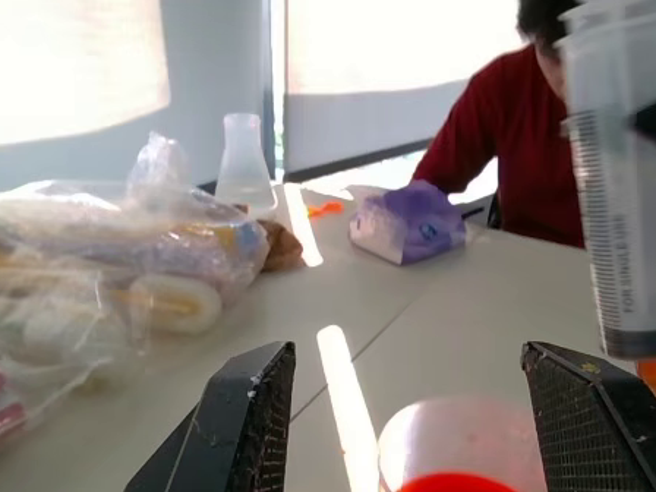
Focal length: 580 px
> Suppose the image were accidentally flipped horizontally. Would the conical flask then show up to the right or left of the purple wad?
right
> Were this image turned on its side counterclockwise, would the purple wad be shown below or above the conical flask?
above
